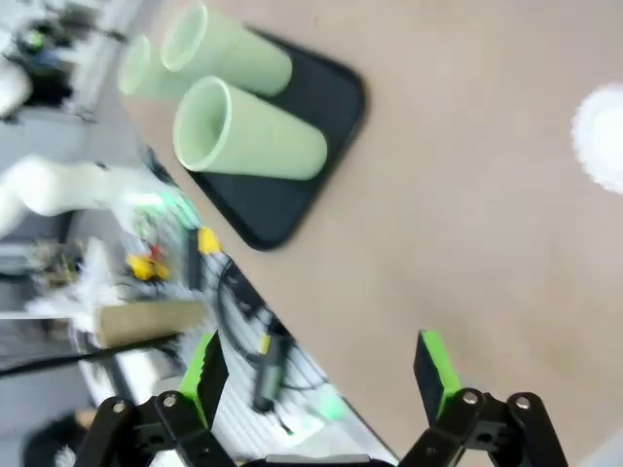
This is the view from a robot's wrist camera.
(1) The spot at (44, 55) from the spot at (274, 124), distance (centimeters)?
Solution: 389.7
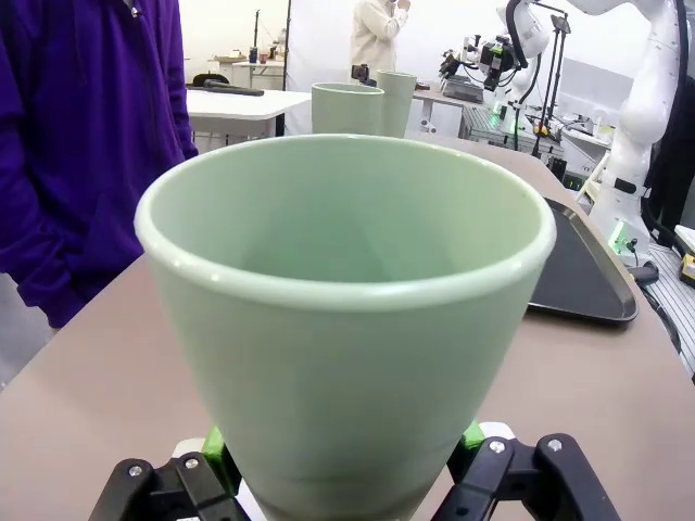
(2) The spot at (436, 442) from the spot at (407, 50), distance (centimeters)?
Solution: 334.9
